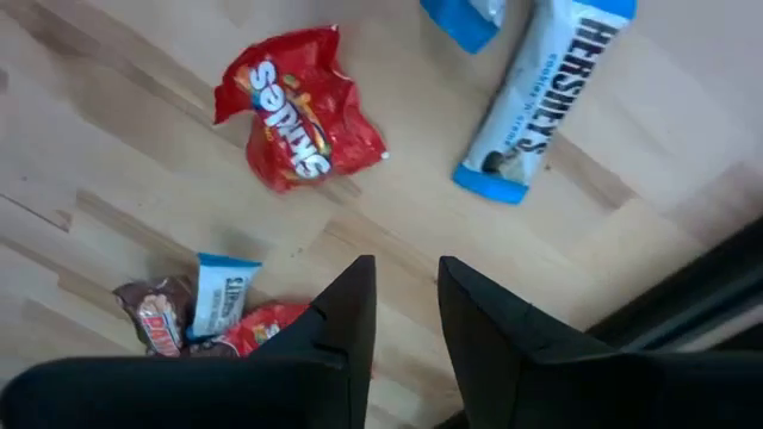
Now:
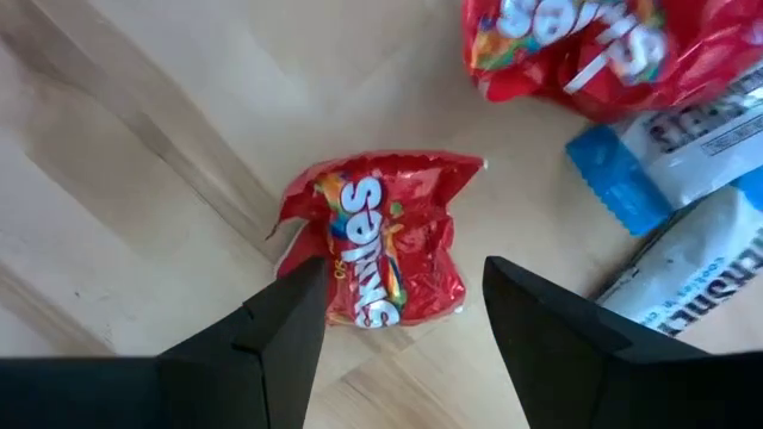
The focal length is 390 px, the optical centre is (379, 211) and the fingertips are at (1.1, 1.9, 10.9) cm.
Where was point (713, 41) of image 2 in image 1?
out of view
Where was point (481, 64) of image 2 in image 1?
out of view
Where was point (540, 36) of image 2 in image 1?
out of view
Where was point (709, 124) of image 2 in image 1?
out of view
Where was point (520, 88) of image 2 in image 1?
out of view
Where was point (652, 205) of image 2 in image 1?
[477, 23]
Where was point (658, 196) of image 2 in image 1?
[476, 12]
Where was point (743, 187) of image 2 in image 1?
out of view
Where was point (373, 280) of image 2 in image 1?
[304, 141]
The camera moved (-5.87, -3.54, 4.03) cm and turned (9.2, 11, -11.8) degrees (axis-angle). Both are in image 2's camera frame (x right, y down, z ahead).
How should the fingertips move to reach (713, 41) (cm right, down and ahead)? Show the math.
Same point in image 1: out of view, so can't triangulate
Estimated depth ~ 9.6 cm
Right of the camera ~ 8.4 cm
Down from the camera ~ -4.3 cm
Offset = (right, down, depth) - fingertips = (8.4, -4.3, 9.6) - (1.1, 1.9, 10.9) = (7.3, -6.2, -1.3) cm
Would closing now pinch that exact spot? no
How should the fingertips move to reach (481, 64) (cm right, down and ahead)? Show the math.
Same point in image 1: out of view, so can't triangulate
Estimated depth ~ 9.5 cm
Right of the camera = (x - centre x) * depth / focal length = (481 - 379) * 9.5 / 390 = 2.5 cm
Down from the camera = (y - centre y) * depth / focal length = (64 - 211) * 9.5 / 390 = -3.6 cm
Offset = (right, down, depth) - fingertips = (2.5, -3.6, 9.5) - (1.1, 1.9, 10.9) = (1.4, -5.5, -1.4) cm
Would closing now pinch that exact spot? no
